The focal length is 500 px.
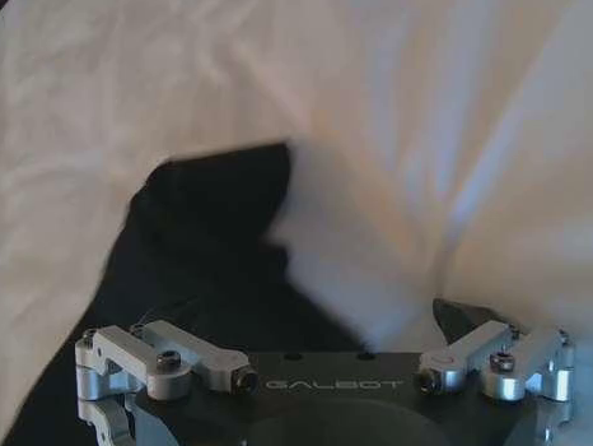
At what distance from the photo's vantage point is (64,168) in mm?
472

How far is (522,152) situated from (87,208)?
0.359 metres

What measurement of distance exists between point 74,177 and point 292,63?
267 mm

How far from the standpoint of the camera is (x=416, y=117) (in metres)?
0.206

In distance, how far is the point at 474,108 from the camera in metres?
0.189

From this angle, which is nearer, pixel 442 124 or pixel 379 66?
pixel 442 124

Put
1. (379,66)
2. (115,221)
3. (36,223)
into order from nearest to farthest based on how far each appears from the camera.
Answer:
1. (379,66)
2. (115,221)
3. (36,223)

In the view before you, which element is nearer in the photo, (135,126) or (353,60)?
(353,60)

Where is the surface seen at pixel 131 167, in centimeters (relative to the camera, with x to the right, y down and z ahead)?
(-13.3, -4.5, 40.1)

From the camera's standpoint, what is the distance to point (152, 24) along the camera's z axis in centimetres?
45.9

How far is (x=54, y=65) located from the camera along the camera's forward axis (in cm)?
62.8

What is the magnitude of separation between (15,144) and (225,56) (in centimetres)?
38.6

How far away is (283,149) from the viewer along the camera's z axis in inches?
10.19

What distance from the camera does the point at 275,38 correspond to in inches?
12.14

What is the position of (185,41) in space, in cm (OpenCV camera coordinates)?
(-9.2, -15.1, 40.5)

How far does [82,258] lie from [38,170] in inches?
6.51

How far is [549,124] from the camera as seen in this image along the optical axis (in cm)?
16.6
